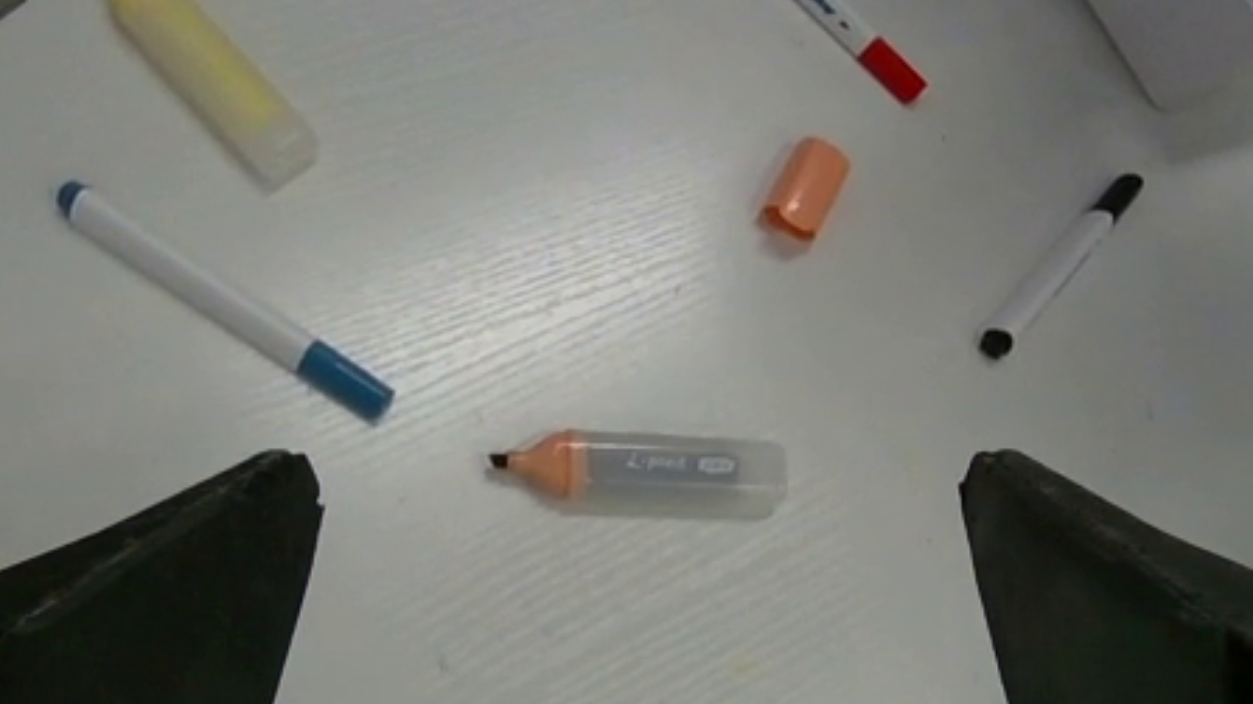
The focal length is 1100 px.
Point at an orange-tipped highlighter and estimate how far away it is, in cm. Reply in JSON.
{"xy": [646, 472], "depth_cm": 36.8}
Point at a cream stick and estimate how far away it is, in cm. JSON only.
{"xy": [203, 105], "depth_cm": 36.7}
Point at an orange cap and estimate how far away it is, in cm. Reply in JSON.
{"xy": [805, 186], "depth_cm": 42.4}
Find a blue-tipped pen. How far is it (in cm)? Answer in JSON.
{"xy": [225, 301], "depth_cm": 34.6}
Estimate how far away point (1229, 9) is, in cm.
46.5
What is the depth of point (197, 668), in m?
0.116
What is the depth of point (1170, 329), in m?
0.475
